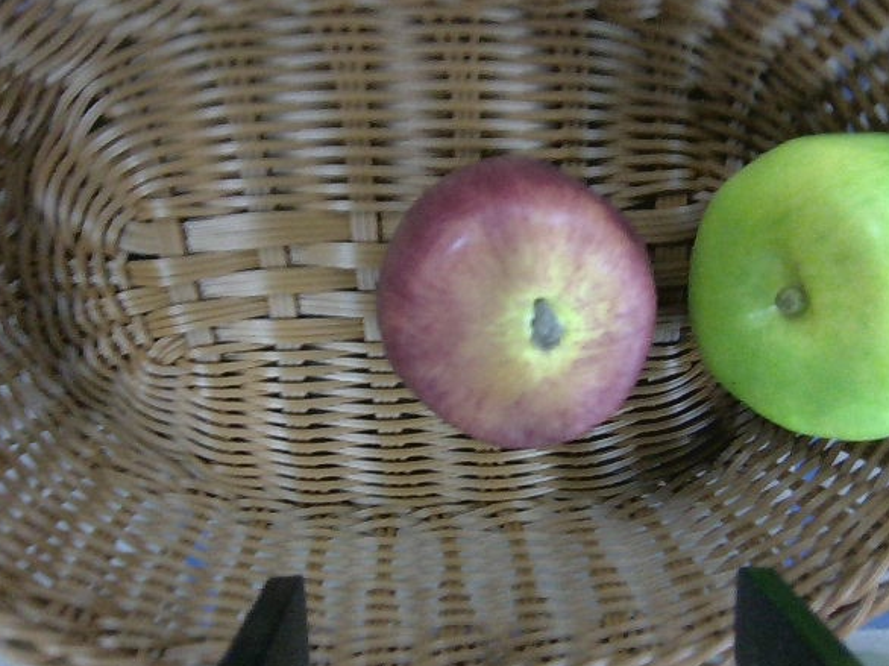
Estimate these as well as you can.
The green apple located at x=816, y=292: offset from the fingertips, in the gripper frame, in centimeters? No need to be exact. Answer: right by 8, then up by 7, then forward by 2
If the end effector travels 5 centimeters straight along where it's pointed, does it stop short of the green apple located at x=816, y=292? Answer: no
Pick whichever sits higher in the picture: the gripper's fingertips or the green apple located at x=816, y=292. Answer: the green apple located at x=816, y=292
